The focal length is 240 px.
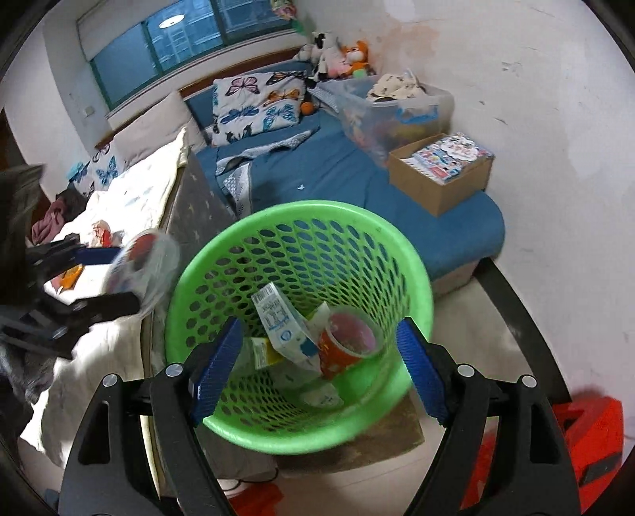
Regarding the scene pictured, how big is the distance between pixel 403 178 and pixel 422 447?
80.0 cm

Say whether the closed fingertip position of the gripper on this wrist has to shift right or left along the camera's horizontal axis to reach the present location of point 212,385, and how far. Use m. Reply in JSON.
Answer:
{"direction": "left", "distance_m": 0.040}

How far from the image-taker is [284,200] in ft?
2.532

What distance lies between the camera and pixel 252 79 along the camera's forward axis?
1.178 metres

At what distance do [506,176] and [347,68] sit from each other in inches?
38.26

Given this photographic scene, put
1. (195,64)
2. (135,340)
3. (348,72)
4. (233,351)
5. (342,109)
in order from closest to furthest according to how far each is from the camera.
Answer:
1. (233,351)
2. (135,340)
3. (342,109)
4. (348,72)
5. (195,64)

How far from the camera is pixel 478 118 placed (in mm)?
537

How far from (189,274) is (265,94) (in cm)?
138.8

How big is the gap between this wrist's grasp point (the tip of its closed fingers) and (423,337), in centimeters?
5.6

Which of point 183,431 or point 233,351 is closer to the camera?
point 183,431

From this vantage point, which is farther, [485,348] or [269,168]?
[269,168]

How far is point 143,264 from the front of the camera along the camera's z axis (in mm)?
156

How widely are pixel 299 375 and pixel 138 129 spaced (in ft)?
5.697

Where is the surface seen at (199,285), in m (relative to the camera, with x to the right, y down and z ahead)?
(-0.147, 0.035, 0.273)

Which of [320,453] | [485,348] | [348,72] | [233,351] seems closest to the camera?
[233,351]

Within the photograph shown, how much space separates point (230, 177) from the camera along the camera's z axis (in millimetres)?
985

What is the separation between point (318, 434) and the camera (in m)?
0.142

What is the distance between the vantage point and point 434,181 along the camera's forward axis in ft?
1.780

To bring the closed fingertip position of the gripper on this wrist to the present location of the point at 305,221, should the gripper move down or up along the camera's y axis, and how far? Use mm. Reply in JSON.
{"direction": "up", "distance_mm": 81}

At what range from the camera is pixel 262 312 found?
325mm

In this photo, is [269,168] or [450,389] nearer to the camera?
[450,389]

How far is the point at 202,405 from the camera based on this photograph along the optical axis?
65 millimetres

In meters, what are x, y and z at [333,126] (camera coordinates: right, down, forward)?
(0.072, -0.640, 1.092)

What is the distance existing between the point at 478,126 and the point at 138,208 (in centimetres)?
89.4

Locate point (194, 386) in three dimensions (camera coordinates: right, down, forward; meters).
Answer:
(-0.042, 0.044, 0.066)

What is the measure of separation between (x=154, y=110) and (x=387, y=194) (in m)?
1.538

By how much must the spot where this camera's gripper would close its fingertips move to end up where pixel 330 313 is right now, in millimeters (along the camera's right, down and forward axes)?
(15, 46, 219)
